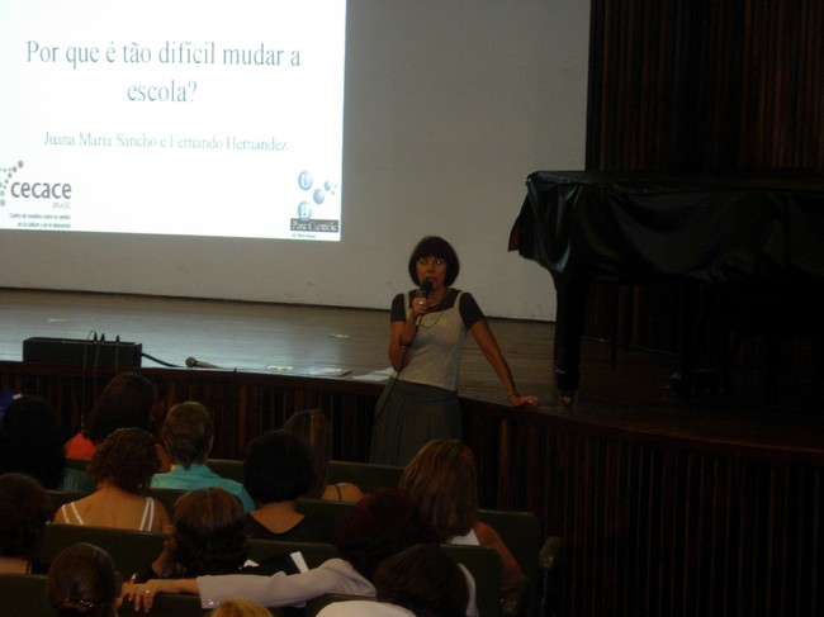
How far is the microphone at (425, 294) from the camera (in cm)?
1207.0
